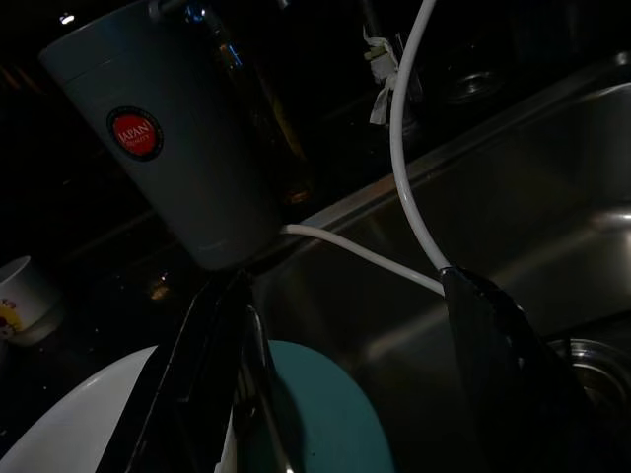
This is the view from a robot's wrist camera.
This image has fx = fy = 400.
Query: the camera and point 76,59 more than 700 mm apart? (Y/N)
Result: N
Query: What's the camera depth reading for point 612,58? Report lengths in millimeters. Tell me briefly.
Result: In this image, the depth of point 612,58 is roughly 443 mm.
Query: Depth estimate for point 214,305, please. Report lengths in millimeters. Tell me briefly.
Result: From the lens, point 214,305 is about 80 mm away.
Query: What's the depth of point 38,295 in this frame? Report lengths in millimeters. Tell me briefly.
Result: Seen from the camera, point 38,295 lies at a depth of 426 mm.
